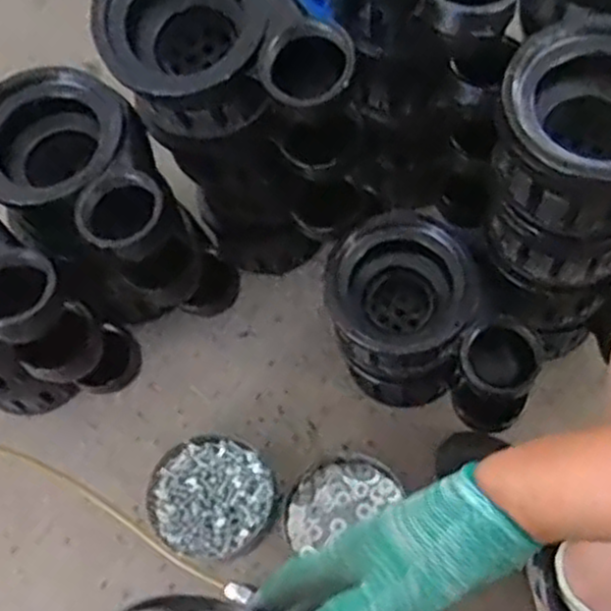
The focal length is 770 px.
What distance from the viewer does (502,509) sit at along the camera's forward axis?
0.385m

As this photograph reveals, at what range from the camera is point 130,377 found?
2.699ft

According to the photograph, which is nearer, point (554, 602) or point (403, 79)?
point (554, 602)

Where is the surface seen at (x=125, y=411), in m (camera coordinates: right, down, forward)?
(-0.204, 0.122, 0.890)

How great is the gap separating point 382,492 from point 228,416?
19.5 cm

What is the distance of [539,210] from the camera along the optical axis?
0.612 metres

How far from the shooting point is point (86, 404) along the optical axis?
89.7 centimetres

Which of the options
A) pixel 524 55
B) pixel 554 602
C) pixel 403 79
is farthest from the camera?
pixel 403 79

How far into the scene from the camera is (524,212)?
0.621m

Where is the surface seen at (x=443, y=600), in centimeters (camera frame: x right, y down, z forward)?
(7.1, 15.2, 37.9)

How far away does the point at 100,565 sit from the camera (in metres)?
0.819

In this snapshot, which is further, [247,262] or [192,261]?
[247,262]

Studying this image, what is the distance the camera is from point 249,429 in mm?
865

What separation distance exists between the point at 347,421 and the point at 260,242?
0.755 ft

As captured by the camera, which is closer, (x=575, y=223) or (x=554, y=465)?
(x=554, y=465)

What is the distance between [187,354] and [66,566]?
0.264 metres

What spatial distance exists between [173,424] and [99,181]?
1.031ft

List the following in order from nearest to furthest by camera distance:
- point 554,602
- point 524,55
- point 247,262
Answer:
point 524,55
point 554,602
point 247,262

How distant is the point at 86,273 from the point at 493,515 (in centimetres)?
55.7

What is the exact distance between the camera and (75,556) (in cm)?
82.9

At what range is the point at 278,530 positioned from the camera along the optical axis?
31.33 inches

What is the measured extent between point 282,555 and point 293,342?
0.792 feet

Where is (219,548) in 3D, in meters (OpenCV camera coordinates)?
(-0.088, 0.250, 0.782)
